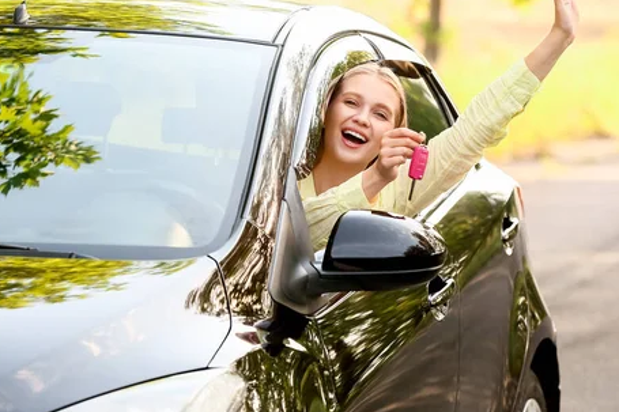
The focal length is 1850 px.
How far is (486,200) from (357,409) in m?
1.68

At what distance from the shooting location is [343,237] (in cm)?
354

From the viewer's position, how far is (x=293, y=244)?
3717 millimetres

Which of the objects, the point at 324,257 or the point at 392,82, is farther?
the point at 392,82

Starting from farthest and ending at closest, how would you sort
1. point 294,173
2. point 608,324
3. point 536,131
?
point 536,131
point 608,324
point 294,173

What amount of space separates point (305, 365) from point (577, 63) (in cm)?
3859

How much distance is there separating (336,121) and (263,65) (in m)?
0.36

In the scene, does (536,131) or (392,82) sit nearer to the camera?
(392,82)

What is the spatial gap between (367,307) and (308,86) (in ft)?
1.81

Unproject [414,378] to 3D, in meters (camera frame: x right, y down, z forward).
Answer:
(0.23, 0.39, 4.13)

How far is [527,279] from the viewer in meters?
5.50

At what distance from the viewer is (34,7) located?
4.51 metres

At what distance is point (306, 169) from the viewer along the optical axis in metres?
4.14

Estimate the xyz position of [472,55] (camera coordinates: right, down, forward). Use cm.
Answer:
(390, -360, 4425)

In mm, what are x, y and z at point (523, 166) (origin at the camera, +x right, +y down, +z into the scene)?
(2502, -462, 21731)

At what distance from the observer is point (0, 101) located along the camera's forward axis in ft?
13.4

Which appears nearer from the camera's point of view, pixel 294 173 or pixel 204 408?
pixel 204 408

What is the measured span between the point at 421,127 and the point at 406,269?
164 centimetres

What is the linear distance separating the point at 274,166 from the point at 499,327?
1.36 metres

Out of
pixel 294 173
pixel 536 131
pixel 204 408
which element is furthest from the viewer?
pixel 536 131

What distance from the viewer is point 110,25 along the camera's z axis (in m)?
4.29

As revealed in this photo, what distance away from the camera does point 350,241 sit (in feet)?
11.6

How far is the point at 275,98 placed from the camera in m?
3.98
